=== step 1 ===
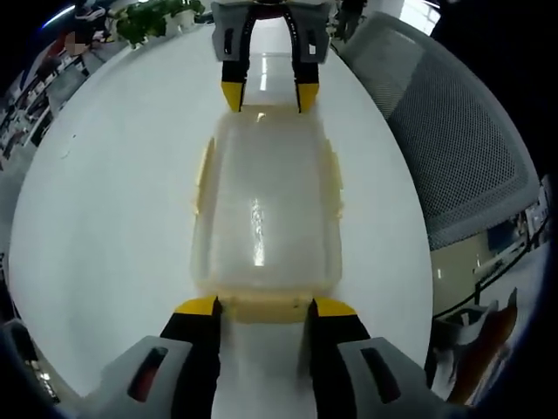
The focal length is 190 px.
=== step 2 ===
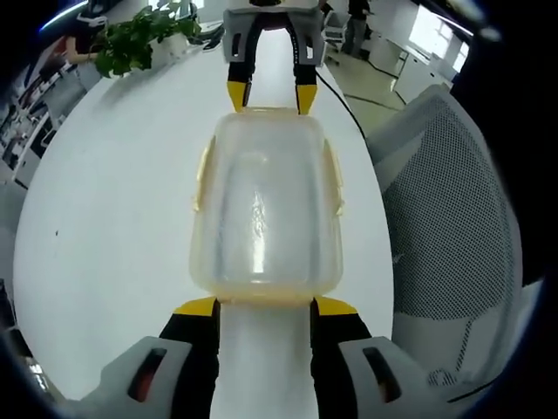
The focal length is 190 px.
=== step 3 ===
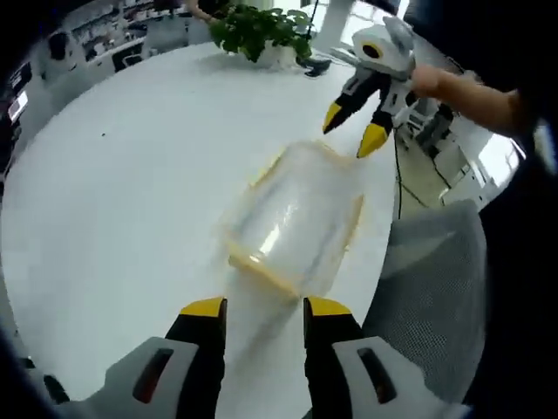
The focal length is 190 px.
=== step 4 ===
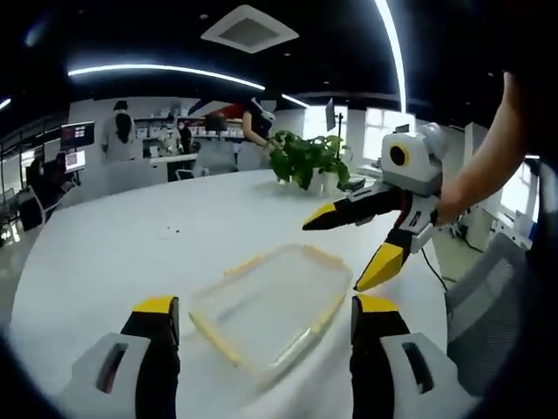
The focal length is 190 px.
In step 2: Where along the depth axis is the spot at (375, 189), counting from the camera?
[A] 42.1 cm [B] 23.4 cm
[B]
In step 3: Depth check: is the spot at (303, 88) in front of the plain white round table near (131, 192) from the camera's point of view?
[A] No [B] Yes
[A]
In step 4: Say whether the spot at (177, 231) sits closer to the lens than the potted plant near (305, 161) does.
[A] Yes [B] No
[A]
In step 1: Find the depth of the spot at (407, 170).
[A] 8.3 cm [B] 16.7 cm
[B]
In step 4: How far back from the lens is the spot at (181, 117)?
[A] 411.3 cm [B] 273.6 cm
[A]
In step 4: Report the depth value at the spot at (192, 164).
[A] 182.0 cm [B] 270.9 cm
[B]
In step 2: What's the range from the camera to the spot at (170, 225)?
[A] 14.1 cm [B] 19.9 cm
[B]
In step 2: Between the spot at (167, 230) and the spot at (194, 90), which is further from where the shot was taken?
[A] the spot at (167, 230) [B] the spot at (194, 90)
[B]
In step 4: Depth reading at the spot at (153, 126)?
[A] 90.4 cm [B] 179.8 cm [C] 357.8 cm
[C]
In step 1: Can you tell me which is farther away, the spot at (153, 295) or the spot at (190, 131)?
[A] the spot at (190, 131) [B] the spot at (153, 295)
[A]
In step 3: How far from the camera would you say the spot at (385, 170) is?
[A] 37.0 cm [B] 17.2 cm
[A]
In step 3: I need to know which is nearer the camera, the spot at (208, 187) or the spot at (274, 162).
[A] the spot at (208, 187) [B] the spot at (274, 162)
[A]
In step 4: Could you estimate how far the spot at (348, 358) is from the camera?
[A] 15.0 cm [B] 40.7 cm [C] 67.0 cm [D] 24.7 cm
[A]
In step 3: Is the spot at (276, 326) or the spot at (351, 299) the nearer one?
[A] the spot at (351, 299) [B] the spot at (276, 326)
[B]
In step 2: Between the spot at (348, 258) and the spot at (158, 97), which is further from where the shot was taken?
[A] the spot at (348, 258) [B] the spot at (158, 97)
[B]
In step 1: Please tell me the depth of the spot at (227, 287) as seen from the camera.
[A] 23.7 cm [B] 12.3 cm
[B]
